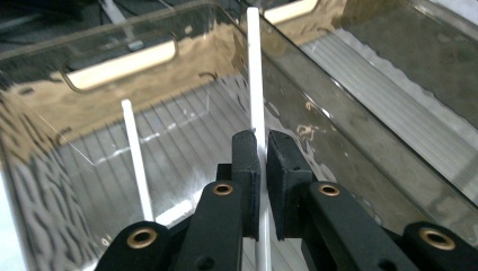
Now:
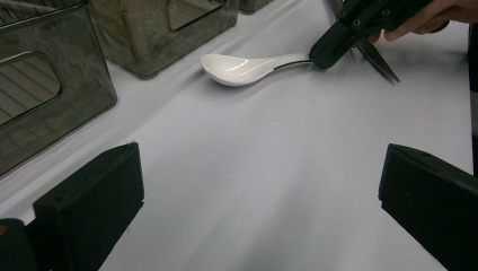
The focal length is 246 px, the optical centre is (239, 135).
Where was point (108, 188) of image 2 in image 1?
on the gripper
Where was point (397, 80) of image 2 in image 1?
out of view
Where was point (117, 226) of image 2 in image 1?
on the gripper
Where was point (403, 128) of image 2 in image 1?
out of view
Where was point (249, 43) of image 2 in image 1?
out of view
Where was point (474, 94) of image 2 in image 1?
out of view
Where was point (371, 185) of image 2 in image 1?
out of view
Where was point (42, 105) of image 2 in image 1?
out of view
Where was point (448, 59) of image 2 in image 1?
out of view
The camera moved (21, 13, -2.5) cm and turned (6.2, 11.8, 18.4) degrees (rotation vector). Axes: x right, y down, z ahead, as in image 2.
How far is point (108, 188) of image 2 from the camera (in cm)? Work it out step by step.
Same point in image 1: it moves with the camera, so can't triangulate
Estimated depth ≈ 6.7 cm
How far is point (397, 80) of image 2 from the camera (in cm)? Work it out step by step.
Same point in image 1: out of view, so can't triangulate
Estimated depth ≈ 25.0 cm
